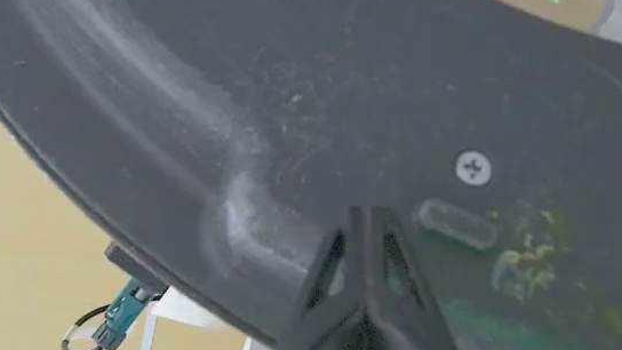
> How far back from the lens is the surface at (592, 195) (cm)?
It's 12.4 centimetres away.
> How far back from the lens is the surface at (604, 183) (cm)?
It's 12.6 centimetres away.
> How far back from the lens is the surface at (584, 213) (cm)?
It's 12.2 centimetres away.
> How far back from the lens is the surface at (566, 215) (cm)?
It's 12.2 centimetres away.
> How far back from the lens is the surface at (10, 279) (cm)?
It's 86.0 centimetres away.
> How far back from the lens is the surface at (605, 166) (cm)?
It's 12.8 centimetres away.
